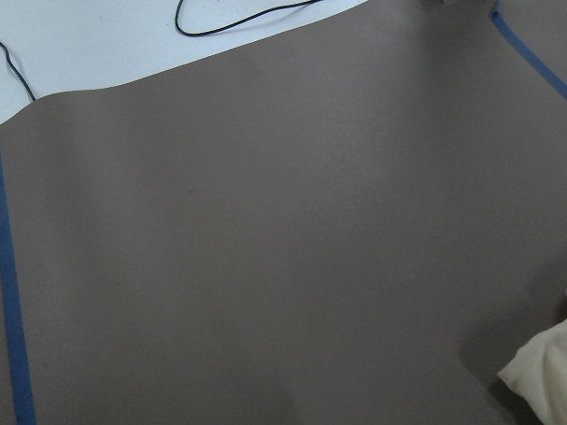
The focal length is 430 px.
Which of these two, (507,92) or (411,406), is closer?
(411,406)

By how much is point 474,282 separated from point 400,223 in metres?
0.055

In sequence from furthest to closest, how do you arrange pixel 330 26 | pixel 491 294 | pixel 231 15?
pixel 231 15
pixel 330 26
pixel 491 294

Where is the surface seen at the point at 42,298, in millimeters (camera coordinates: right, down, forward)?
(-143, 51, 257)

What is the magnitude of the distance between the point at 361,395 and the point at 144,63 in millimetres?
437

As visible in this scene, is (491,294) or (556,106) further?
(556,106)

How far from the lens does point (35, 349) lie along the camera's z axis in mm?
242

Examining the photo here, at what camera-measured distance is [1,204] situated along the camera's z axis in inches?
11.48

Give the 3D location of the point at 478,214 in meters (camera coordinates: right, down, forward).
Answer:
(0.122, 0.001, 0.271)

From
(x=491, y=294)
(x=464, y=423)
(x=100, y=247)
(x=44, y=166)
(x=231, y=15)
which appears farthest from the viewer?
(x=231, y=15)

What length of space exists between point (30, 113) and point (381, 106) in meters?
0.263

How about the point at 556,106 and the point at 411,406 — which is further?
the point at 556,106

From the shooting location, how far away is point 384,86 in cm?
32.8

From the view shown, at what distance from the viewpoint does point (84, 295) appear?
0.843 feet

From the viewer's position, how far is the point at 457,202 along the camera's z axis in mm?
276

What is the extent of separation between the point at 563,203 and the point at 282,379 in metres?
0.205

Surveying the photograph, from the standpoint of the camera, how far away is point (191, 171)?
298 millimetres

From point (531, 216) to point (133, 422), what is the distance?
25.8cm

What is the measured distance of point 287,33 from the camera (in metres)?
0.363

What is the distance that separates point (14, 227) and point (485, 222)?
300 millimetres

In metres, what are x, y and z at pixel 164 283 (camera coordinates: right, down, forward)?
(-0.071, 0.042, 0.258)

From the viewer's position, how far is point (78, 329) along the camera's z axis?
24.7 centimetres

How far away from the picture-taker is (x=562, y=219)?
0.266m
